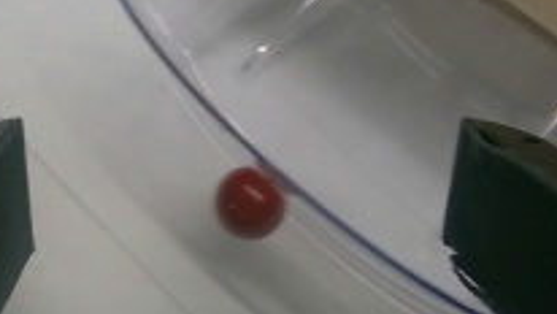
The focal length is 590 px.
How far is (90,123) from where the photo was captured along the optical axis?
7.02 inches

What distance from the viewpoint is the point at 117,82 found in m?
0.18

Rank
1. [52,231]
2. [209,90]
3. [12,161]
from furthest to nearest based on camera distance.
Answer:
1. [209,90]
2. [52,231]
3. [12,161]

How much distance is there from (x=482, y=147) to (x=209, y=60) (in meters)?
0.11

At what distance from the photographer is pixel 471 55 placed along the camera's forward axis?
197mm

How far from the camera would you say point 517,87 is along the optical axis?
0.19 m

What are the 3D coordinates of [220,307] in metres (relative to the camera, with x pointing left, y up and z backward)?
(0.016, -0.040, -0.160)

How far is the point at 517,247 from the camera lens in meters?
0.09

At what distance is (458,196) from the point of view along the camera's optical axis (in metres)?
0.10

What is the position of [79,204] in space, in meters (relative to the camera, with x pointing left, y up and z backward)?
(0.059, -0.014, -0.168)

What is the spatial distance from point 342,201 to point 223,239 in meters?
0.04

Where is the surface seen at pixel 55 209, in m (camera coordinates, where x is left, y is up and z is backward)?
(0.066, -0.016, -0.166)

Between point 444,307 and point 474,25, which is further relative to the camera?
point 474,25

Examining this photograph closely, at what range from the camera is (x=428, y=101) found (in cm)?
19.0

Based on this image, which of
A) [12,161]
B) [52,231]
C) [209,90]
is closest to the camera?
[12,161]

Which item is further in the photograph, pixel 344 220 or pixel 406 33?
pixel 406 33

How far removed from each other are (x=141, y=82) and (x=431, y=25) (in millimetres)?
97

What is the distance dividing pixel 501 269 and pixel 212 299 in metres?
0.09

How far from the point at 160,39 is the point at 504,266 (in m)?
0.14

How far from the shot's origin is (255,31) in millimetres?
196

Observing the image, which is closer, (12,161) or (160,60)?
(12,161)

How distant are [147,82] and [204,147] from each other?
3.0cm

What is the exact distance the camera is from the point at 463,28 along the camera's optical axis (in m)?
0.20
